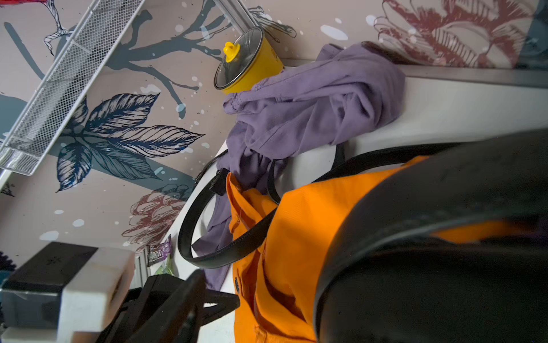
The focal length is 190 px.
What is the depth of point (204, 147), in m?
0.653
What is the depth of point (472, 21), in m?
0.251
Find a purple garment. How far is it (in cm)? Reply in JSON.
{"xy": [335, 98], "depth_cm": 28.5}
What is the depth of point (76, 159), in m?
0.474
